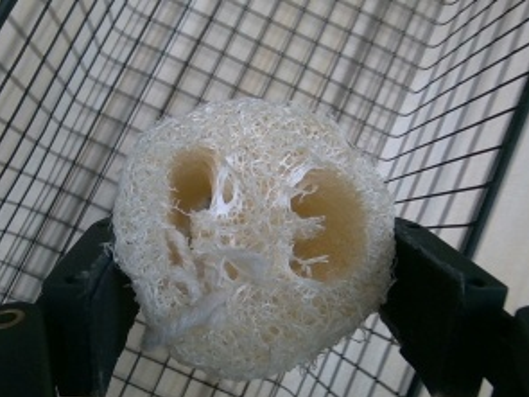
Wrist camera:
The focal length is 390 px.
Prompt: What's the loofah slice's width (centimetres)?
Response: 5.8 cm

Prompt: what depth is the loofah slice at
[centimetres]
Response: 7.8 cm

